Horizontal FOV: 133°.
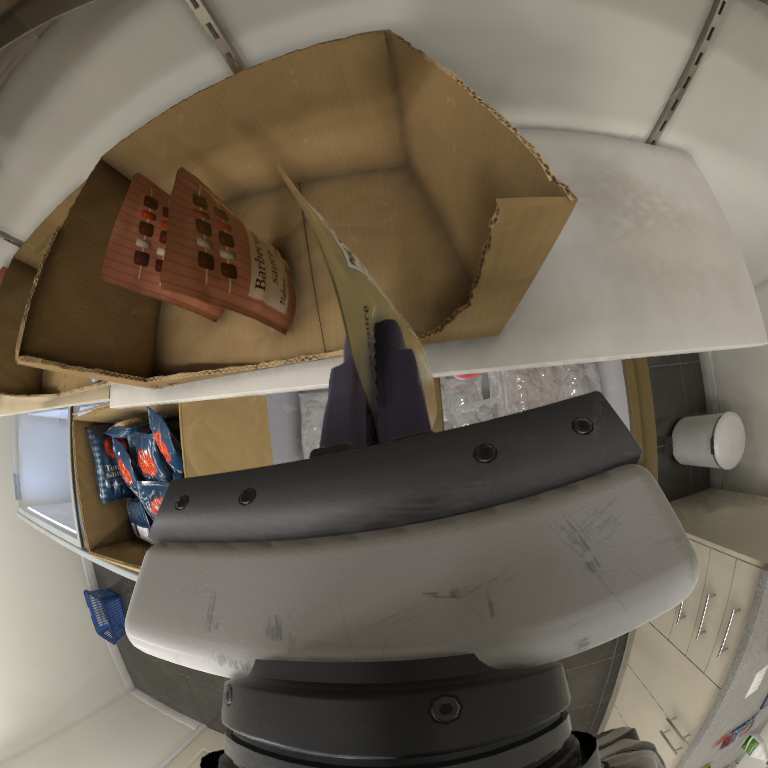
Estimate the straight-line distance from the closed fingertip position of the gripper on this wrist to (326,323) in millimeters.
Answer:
215

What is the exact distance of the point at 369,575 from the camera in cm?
4.5

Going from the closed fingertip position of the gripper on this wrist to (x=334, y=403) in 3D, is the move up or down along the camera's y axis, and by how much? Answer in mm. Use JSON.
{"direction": "down", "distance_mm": 26}

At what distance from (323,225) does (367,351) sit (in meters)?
0.060

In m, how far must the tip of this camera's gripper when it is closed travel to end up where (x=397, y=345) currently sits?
0.028

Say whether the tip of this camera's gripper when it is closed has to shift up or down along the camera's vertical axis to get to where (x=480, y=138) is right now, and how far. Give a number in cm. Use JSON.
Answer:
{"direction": "up", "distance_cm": 13.4}

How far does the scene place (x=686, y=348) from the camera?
0.278 metres

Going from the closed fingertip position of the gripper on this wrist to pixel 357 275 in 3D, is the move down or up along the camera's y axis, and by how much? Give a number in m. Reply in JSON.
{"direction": "up", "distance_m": 0.024}

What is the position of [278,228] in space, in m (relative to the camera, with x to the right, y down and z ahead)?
(-0.138, -0.204, 0.386)

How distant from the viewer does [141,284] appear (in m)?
0.256

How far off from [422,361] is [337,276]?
12.2cm

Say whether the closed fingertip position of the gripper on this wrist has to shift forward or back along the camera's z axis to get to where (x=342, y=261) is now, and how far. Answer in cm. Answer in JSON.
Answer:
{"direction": "back", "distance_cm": 3.0}

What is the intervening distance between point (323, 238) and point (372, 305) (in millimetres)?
32

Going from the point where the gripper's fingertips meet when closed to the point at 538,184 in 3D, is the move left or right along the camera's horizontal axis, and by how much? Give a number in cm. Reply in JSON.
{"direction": "right", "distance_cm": 8.1}

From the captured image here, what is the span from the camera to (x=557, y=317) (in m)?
0.313

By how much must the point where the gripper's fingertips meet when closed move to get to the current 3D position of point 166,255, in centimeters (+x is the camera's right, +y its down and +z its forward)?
(-15.6, -7.5, 4.2)

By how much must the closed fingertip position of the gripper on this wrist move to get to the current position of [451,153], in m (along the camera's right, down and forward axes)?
(0.058, -0.166, 0.066)

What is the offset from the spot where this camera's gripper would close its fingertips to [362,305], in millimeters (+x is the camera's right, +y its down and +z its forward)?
(-4, -9, -33)

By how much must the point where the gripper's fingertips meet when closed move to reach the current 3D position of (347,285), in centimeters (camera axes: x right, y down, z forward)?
(-0.9, -1.5, -4.0)

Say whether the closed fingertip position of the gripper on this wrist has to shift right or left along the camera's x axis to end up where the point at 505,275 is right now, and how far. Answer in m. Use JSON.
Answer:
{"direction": "right", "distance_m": 0.078}
